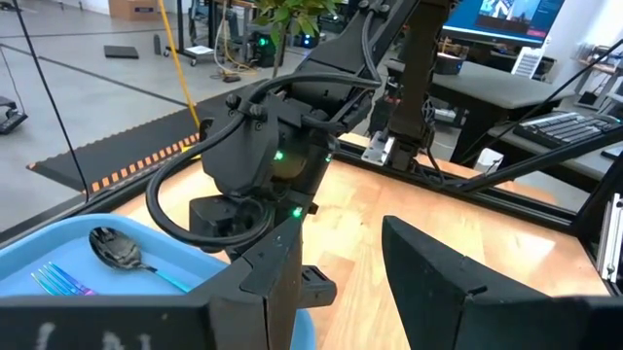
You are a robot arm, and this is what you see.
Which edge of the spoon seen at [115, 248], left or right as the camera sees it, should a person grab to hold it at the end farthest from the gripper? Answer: left
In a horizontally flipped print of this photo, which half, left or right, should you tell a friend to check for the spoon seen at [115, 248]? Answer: right
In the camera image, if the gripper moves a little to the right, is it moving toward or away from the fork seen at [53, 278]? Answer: away from
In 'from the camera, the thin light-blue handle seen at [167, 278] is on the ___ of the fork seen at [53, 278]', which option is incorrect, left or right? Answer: left
